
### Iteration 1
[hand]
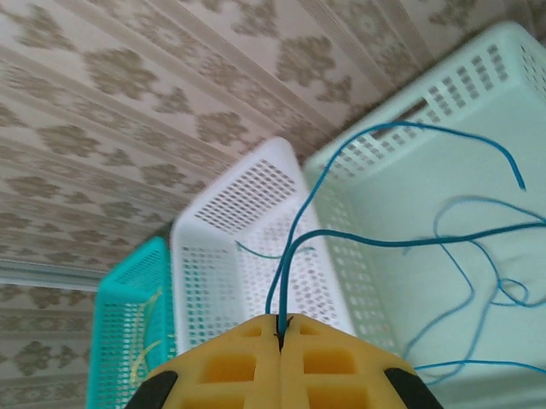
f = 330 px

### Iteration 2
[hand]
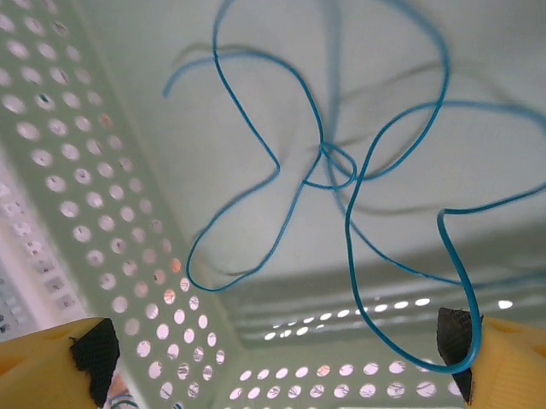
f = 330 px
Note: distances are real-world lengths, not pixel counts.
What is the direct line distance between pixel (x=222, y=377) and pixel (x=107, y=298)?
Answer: 10.1 cm
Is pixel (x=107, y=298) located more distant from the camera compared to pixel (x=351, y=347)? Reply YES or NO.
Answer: NO
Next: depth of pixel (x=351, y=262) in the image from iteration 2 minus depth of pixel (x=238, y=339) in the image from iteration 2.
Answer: -5.3 cm
